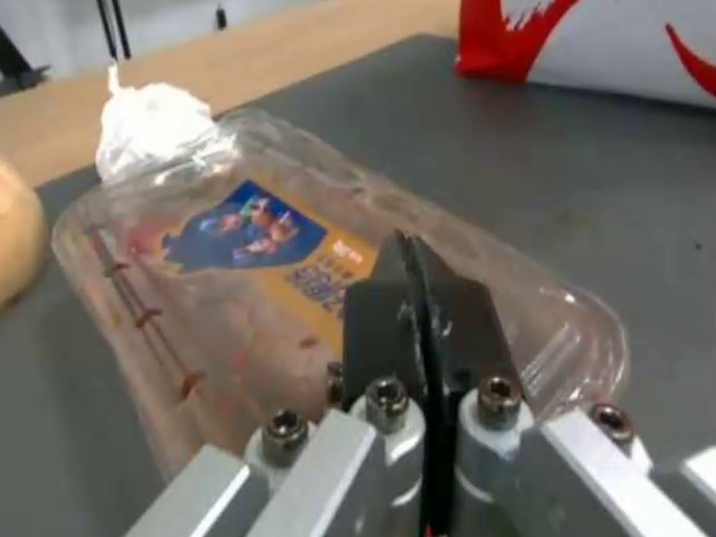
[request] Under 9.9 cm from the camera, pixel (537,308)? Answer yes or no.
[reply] no
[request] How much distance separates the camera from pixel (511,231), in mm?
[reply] 244 mm
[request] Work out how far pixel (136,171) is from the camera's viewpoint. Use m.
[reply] 0.263 m
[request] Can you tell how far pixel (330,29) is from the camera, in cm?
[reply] 58.3 cm
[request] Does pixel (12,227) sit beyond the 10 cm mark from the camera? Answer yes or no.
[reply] yes
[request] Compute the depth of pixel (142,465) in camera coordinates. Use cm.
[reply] 16.6 cm
